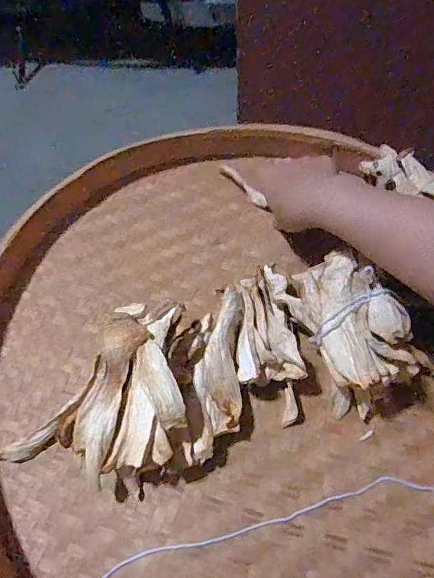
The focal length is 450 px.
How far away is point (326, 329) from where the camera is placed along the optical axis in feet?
1.290

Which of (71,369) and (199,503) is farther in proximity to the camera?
(71,369)

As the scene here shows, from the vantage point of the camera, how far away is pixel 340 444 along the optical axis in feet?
1.282

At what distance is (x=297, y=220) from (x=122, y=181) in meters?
0.258

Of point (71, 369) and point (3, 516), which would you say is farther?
point (71, 369)

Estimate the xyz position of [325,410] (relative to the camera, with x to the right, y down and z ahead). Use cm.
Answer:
(9.9, 11.1, 40.5)

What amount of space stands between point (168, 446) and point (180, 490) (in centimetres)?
5.8

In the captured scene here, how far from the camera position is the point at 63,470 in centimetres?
39.7

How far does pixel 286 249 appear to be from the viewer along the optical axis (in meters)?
0.506

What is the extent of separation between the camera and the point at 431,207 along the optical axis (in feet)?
1.033

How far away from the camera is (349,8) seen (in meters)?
0.476

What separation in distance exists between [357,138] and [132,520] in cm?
46.5

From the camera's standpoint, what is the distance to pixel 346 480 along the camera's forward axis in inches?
14.86

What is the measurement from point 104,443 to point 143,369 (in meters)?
0.063

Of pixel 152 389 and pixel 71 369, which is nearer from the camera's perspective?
pixel 152 389

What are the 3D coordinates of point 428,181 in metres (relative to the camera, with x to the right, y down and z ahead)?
(0.217, -0.110, 0.458)

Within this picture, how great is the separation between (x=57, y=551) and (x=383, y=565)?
10.31 inches

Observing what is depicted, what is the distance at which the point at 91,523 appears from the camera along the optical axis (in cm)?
37.4

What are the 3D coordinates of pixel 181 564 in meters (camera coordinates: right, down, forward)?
(-0.027, 0.216, 0.349)

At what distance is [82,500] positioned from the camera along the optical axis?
15.07 inches

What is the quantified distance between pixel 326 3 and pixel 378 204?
11.23 inches

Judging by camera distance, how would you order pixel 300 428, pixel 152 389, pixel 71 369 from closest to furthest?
pixel 152 389, pixel 300 428, pixel 71 369

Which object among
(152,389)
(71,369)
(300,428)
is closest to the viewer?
(152,389)
